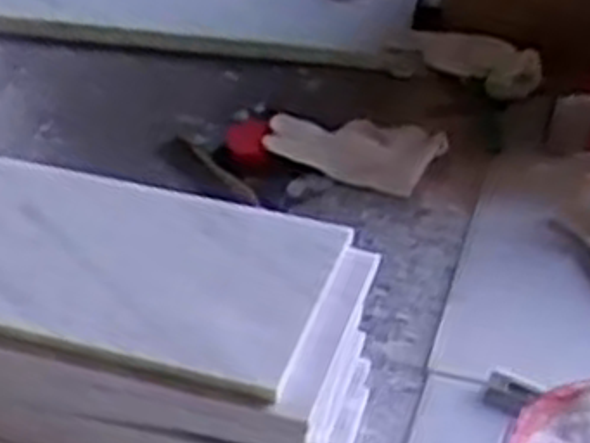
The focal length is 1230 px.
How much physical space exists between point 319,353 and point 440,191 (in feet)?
1.30

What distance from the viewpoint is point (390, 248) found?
1.01 metres

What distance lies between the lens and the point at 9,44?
1.26 m

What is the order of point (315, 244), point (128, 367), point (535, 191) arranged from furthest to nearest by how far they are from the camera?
point (535, 191) > point (315, 244) > point (128, 367)

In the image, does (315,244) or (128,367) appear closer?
(128,367)

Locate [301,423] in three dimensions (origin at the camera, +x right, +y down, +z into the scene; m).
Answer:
(0.004, 0.108, 0.657)

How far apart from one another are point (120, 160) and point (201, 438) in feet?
1.50

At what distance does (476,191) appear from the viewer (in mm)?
1067

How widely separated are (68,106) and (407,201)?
354 mm

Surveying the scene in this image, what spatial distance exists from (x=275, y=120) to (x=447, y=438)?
37.9 cm

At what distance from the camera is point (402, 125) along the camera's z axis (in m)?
1.11

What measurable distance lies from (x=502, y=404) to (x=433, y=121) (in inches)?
13.70

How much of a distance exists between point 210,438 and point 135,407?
46 millimetres

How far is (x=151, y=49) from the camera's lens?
4.111ft

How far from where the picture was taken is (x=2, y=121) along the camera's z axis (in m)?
1.17

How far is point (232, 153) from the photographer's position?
109.4cm

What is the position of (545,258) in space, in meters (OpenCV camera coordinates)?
(0.195, 0.029, 0.966)

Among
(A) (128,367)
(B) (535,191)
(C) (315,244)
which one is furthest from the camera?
(B) (535,191)

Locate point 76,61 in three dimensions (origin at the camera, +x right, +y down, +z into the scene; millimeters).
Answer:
(-219, -160, 1242)

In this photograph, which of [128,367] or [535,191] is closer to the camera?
[128,367]

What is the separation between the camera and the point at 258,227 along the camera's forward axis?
75.9 centimetres

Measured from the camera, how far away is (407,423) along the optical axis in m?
0.86
